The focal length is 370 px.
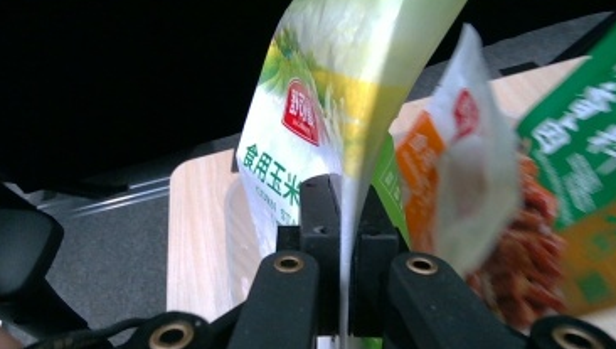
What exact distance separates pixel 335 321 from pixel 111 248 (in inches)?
48.45

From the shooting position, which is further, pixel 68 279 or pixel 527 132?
pixel 68 279

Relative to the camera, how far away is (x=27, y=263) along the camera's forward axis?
1.039ft

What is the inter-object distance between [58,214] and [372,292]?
1.46 metres

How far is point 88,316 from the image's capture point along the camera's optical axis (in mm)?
1004

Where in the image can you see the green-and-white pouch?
(337, 85)

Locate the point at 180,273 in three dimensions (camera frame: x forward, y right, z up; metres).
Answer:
(0.343, -0.121, -0.094)

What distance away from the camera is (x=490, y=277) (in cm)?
25.0

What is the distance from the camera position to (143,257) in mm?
1094

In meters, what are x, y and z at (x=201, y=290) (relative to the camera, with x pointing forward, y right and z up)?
(0.331, -0.098, -0.106)

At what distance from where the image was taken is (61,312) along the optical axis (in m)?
0.46

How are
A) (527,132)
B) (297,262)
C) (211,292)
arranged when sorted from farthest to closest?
1. (211,292)
2. (527,132)
3. (297,262)

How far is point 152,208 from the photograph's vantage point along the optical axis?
3.928 feet

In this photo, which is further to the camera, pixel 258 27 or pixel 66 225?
pixel 66 225

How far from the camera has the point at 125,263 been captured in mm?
1086

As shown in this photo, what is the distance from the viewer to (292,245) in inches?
3.37

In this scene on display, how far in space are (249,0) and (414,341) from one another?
0.85 metres

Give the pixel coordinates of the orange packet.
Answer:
[465, 167]

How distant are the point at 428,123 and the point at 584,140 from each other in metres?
0.09
